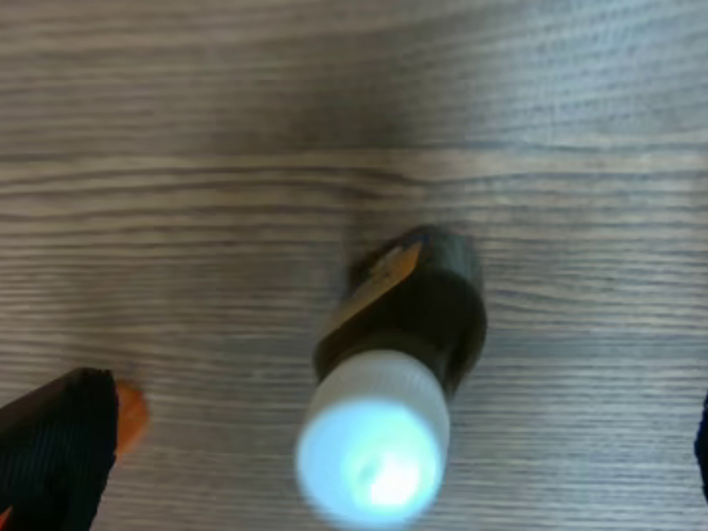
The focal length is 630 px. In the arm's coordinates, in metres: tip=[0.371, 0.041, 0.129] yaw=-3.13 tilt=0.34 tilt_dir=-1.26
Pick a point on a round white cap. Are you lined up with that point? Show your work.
Round white cap: at (374, 436)
Where the gripper would land: (436, 248)
Offset right in the picture ≈ -0.007 m
Offset up in the picture ≈ -0.017 m
Picture right, in the arm's axes = (cos(yaw), sin(yaw)) = (cos(-3.13), sin(-3.13)) = (-1.000, -0.012)
Picture up, in the arm's axes = (-sin(yaw), cos(yaw)) = (0.012, -1.000)
Move = offset right × picture right + offset up × picture up = -0.007 × (-1.000, -0.012) + (-0.017) × (0.012, -1.000) = (0.007, 0.017) m
Goal = tip + move = (0.371, 0.041) + (0.007, 0.017) = (0.378, 0.058) m
Length of the move = √(0.007² + 0.017²) = 0.018 m
Lined up (within 0.02 m)? 0.018 < 0.02, so yes
